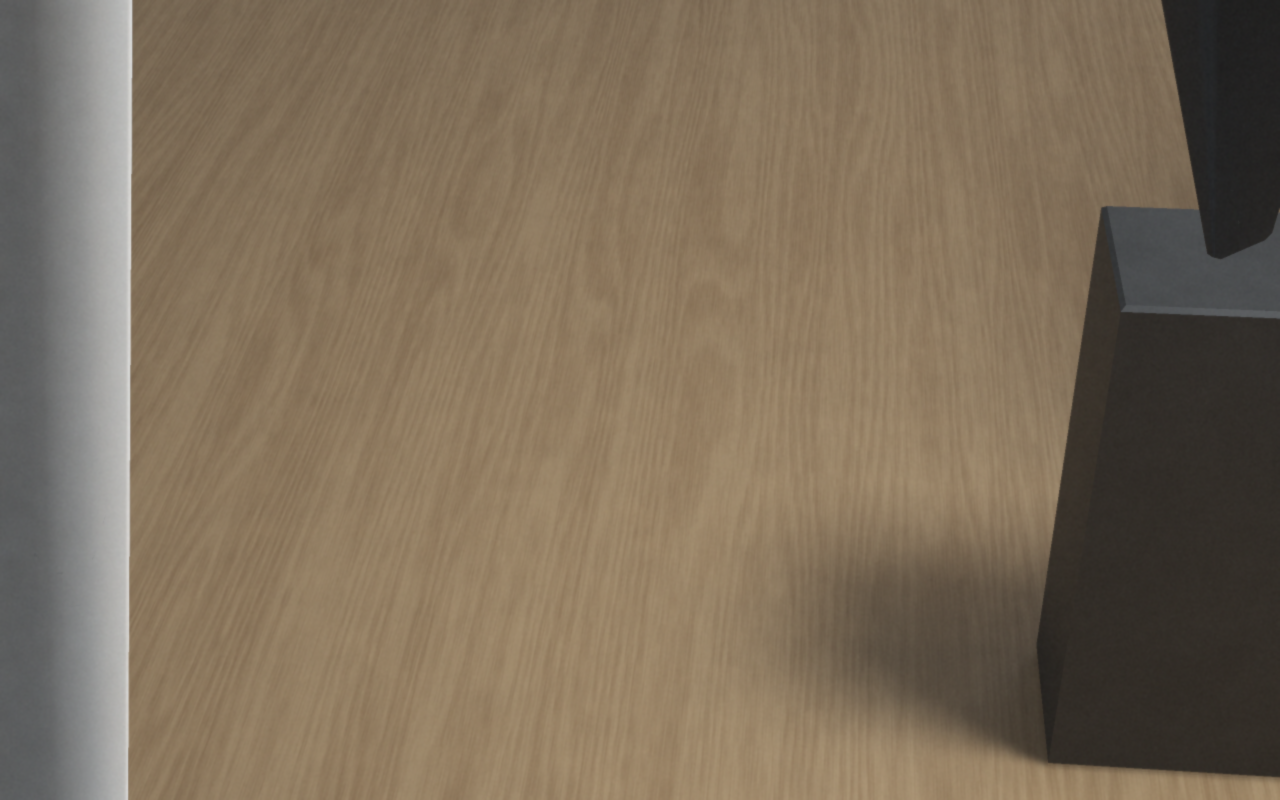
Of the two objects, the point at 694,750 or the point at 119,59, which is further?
the point at 694,750

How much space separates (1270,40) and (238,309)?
2217 millimetres

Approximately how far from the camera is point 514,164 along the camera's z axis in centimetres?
279.2

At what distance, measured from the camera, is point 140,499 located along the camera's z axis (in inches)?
85.75

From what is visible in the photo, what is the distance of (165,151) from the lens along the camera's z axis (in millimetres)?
2837

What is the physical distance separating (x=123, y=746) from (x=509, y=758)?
1.535m

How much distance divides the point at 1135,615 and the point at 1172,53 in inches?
55.29

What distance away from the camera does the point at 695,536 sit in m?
2.113

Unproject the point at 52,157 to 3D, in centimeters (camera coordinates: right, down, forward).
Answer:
(-8.0, -3.3, 26.2)

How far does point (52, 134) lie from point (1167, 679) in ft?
5.318

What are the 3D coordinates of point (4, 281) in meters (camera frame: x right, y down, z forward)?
(-0.089, -0.017, 0.268)

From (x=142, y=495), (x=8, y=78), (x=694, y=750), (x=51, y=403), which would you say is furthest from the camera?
(x=142, y=495)

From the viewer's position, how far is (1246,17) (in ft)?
1.192

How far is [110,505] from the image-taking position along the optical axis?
0.307m

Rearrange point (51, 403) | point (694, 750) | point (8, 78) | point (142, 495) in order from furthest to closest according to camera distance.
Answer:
point (142, 495) → point (694, 750) → point (51, 403) → point (8, 78)

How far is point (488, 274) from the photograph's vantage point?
2.552 m

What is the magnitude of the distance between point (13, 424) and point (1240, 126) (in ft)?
0.785

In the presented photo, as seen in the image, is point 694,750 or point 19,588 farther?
point 694,750

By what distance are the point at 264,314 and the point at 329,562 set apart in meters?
0.511

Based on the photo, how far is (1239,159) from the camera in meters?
0.385

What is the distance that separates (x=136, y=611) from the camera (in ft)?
6.649

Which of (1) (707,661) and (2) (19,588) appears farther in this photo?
(1) (707,661)

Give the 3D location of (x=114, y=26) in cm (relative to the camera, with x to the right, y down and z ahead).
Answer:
(-7.2, -5.1, 26.3)
